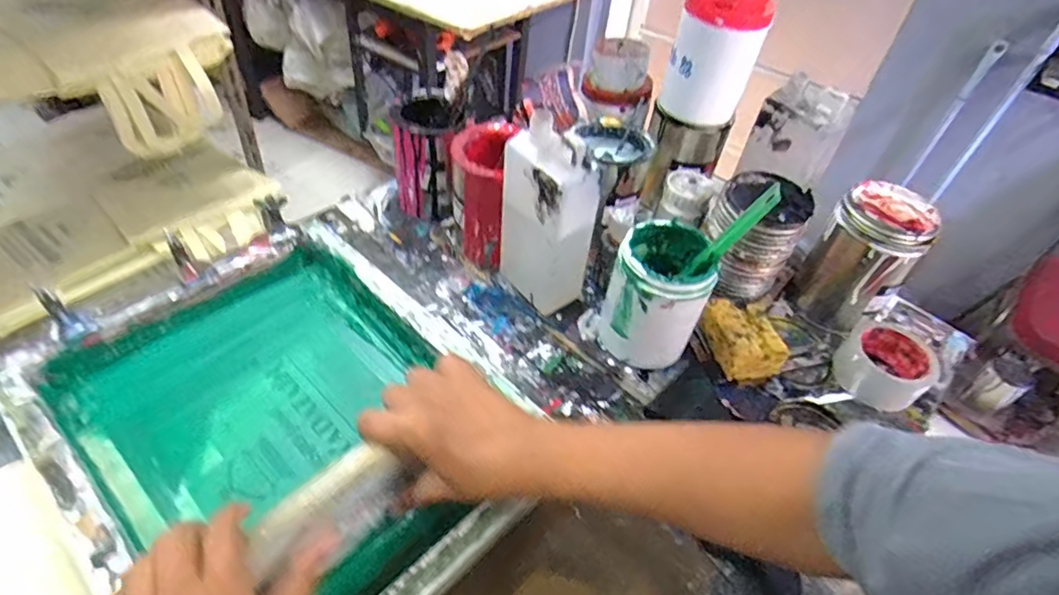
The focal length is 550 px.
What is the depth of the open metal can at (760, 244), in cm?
66.8
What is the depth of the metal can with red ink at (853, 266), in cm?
68.7
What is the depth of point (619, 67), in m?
0.750
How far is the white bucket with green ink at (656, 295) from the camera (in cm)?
59.2
